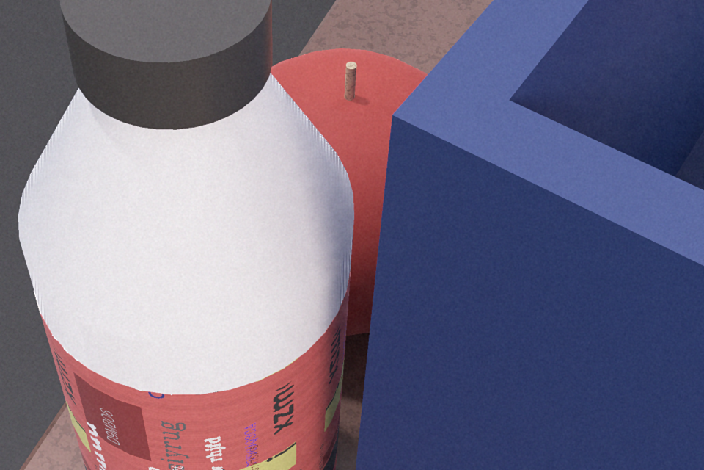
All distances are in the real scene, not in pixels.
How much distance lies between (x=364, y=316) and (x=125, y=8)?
13.6 cm

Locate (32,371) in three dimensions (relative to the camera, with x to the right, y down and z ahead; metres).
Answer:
(-0.344, 0.147, 1.239)

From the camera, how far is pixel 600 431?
0.490 ft

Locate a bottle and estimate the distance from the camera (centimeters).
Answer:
[190, 245], 17.6 centimeters

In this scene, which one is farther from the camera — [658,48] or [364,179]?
[364,179]

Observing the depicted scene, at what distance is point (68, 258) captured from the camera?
7.19 inches

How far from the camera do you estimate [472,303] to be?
146 millimetres

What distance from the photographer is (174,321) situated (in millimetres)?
181

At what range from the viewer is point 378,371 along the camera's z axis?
0.562 feet

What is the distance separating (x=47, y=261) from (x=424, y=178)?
78 millimetres

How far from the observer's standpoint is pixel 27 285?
1309 millimetres

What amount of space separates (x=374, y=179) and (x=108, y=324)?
98 millimetres

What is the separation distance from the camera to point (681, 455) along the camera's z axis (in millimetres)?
143

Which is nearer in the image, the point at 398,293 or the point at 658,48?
the point at 398,293

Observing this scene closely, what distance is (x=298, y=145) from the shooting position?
0.608 feet

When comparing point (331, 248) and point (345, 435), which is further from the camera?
point (345, 435)

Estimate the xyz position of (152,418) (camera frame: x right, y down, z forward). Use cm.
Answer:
(-3.5, 3.2, 20.2)

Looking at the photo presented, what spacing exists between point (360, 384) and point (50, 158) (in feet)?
0.459
